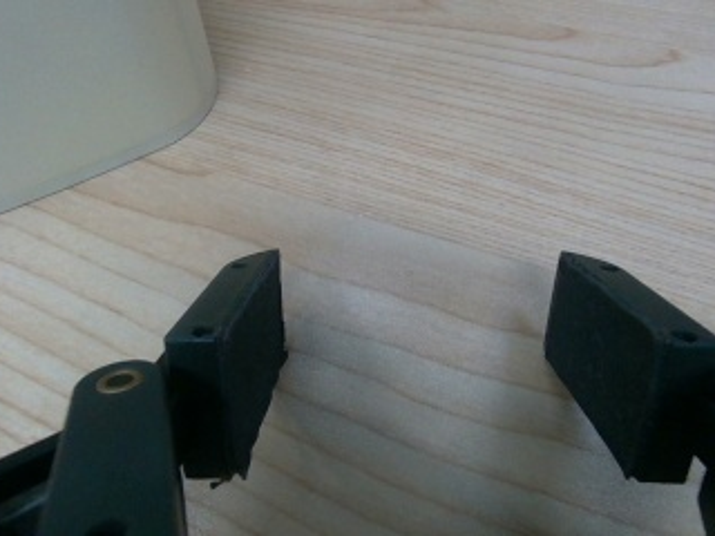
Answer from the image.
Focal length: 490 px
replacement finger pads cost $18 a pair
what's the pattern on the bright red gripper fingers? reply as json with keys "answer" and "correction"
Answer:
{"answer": null, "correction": "the gripper fingers aren't bright red, they're black and plain"}
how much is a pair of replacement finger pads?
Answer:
$18 a pair
Could you work out the distance between the spot seen at 30,101 and the spot at pixel 284,52? No need to be exact.
Answer:
8 cm
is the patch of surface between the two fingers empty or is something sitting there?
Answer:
it's empty, with just the bare wood grain showing.
How much distance separates the camera from the spot at pixel 159,262? No need to be exact.
Answer:
12 cm
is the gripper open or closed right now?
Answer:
it's open
